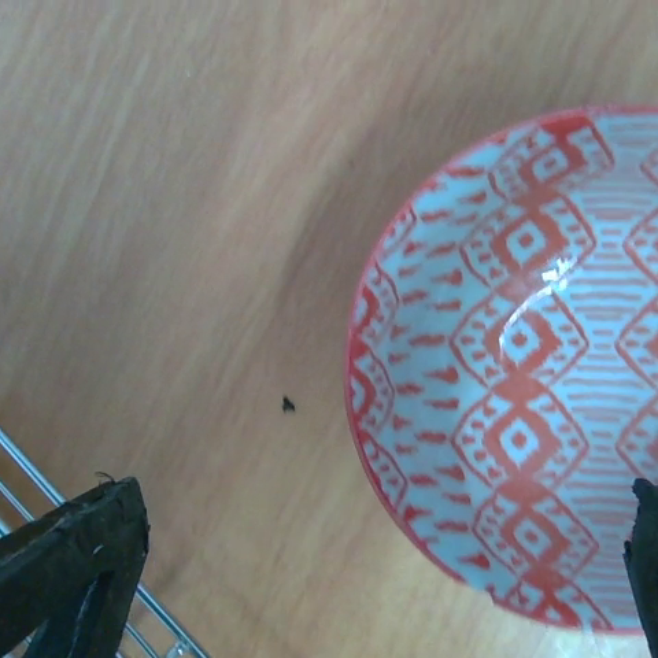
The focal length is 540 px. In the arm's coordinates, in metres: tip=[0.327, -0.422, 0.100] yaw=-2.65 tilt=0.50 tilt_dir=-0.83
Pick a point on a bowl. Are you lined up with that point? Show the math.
Bowl: at (590, 370)
Where the gripper would land: (402, 469)
Offset right in the picture ≈ 0.053 m
Offset up in the picture ≈ 0.023 m
Picture right, in the arm's axes = (cos(yaw), sin(yaw)) = (cos(-2.65), sin(-2.65)) = (-0.882, -0.472)
Picture up, in the arm's axes = (-sin(yaw), cos(yaw)) = (0.472, -0.882)
Move = offset right · picture right + offset up · picture up = 0.053 · (-0.882, -0.472) + 0.023 · (0.472, -0.882) = (-0.036, -0.045) m
Goal = tip + move = (0.327, -0.422) + (-0.036, -0.045) = (0.291, -0.467) m
Distance to move = √((-0.036)² + (-0.045)²) = 0.058 m
Lined up (within 0.02 m)? 0.058 ≥ 0.02, so no
